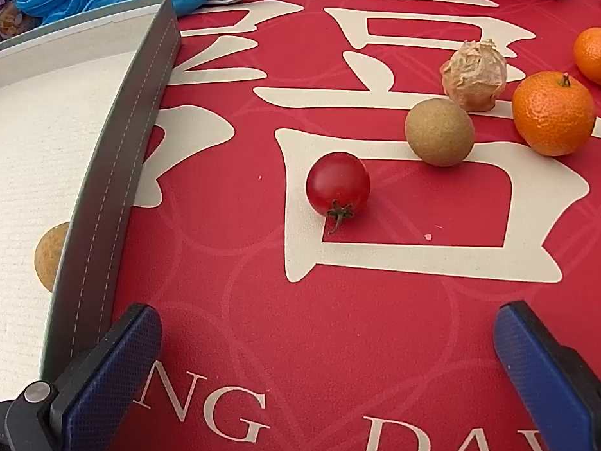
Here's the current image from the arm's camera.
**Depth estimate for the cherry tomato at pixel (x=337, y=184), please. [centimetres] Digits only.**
12.4

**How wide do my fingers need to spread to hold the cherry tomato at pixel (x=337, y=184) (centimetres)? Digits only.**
2.1

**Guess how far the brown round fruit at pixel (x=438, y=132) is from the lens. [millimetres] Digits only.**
133

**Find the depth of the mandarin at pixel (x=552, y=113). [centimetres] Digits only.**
13.0

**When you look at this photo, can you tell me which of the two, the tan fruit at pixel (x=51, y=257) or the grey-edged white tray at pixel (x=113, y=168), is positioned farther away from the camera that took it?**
grey-edged white tray

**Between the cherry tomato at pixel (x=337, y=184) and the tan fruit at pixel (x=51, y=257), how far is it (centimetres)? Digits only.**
9.7

